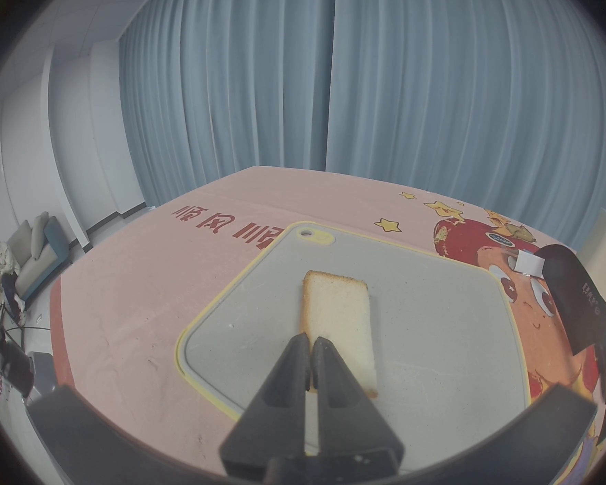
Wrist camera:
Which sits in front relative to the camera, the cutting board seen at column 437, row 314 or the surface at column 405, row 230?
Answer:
the cutting board seen at column 437, row 314
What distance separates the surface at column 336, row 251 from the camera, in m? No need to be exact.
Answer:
about 0.18 metres
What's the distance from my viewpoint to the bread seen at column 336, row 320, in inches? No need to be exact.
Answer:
about 4 inches
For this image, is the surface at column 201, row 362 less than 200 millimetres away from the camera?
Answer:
yes
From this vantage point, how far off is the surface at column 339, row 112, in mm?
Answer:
about 719 millimetres
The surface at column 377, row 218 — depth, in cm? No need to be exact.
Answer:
about 24 centimetres
